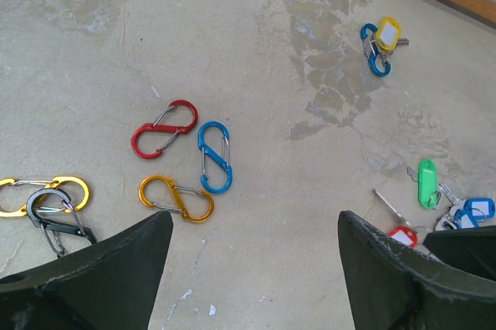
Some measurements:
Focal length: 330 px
**Is the red clip located at [149, 127] on the left or right of the gripper as seen in the photo?**
Left.

**Align with the yellow tag: left or right?**
Right.

**Would a 5 cm advance of the TCP along its approach vector fall short of the blue clip located at [222, 161]? Return a boolean.**
True

**If the jaws kept going straight ahead, would they pass within 3 cm of the yellow clip located at [173, 188]? Return a boolean.**
False

**Test item: indicate whether the blue clip located at [222, 161] is located left or right of the gripper.**
Left.

